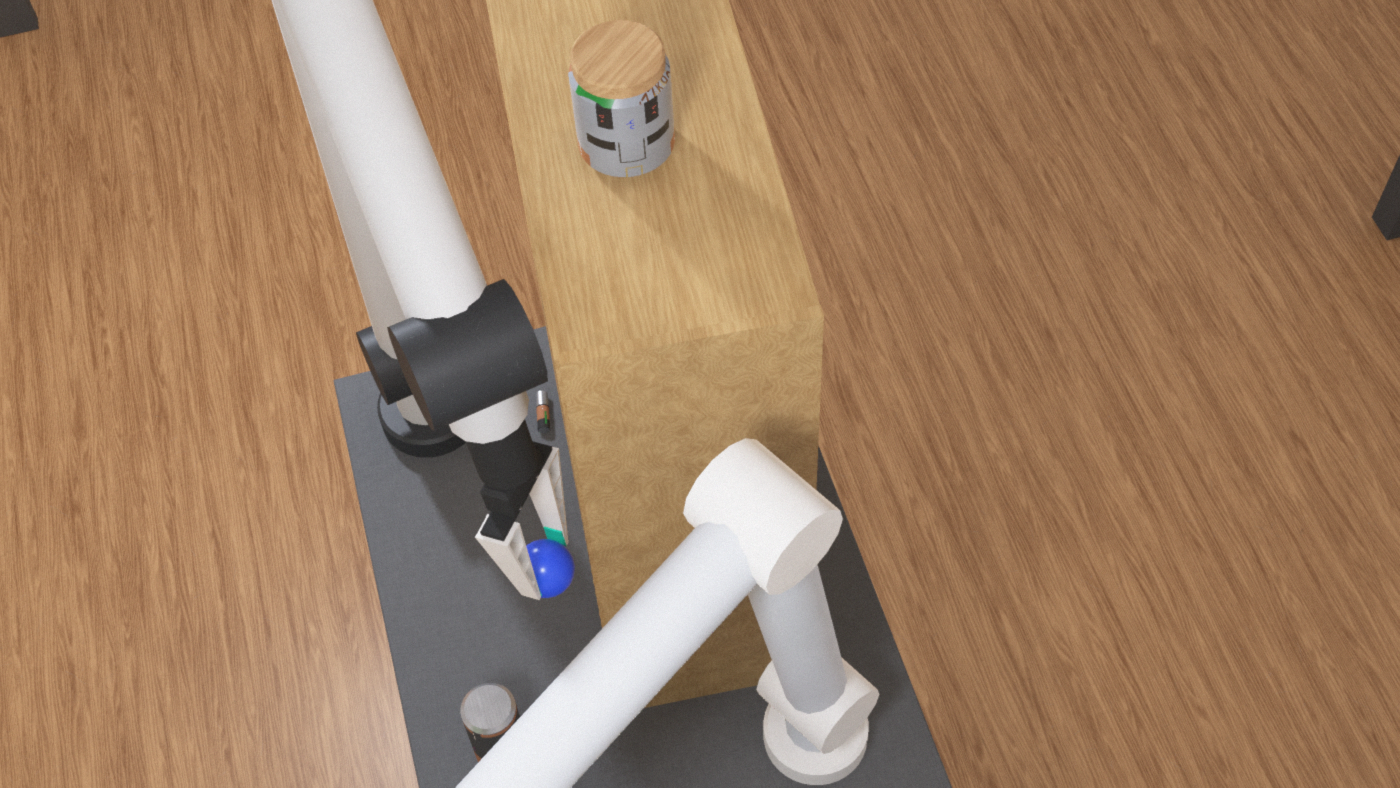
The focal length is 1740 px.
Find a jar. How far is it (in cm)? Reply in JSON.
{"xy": [622, 98], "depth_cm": 129.1}
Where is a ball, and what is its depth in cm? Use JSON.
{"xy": [551, 566], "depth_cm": 155.4}
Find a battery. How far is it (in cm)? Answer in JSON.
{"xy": [542, 412], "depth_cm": 198.7}
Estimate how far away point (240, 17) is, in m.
3.627
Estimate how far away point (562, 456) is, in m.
1.971
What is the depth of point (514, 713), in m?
1.660
